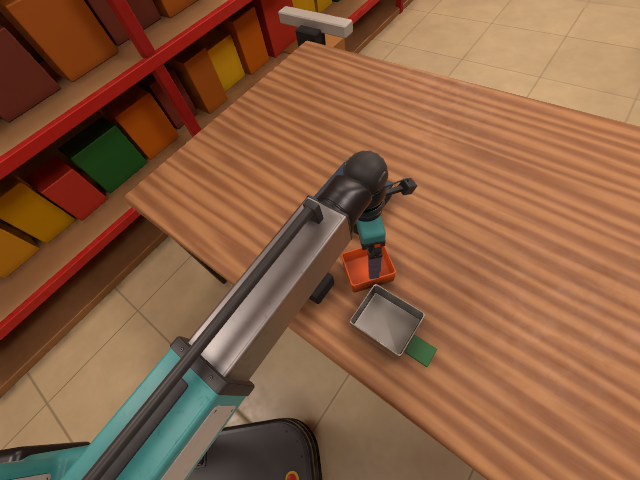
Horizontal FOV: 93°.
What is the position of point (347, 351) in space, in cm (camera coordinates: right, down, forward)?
(6.8, 27.6, 75.8)

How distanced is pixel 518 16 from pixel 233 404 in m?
3.738

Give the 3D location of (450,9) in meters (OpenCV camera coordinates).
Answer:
(1.262, -2.229, 2.959)

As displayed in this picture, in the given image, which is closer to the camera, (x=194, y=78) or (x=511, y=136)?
(x=511, y=136)

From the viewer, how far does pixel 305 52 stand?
57.79 inches

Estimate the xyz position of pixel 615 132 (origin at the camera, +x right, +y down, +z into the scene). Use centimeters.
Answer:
(94.1, -34.2, 97.4)

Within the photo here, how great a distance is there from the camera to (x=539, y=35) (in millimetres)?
2561

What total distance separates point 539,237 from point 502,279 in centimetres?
17.2

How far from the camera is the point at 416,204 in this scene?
94.5cm

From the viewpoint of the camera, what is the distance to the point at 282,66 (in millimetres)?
1436

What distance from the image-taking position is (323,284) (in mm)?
797

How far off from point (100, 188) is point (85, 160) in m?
0.269

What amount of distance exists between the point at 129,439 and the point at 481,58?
3173mm

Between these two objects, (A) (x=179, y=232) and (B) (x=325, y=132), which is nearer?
(A) (x=179, y=232)

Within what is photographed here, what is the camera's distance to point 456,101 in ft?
3.771

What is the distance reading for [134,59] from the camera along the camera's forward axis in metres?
1.472

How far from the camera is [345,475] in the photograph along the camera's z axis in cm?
127.6

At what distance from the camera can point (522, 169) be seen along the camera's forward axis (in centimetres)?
95.4

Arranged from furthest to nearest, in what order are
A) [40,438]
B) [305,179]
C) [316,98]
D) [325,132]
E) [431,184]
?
1. [40,438]
2. [316,98]
3. [325,132]
4. [305,179]
5. [431,184]

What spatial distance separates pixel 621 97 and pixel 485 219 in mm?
2192

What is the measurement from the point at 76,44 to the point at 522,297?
2009mm

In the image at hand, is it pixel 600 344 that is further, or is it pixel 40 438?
pixel 40 438

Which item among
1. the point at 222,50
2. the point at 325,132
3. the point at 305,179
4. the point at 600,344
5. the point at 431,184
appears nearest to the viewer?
the point at 600,344
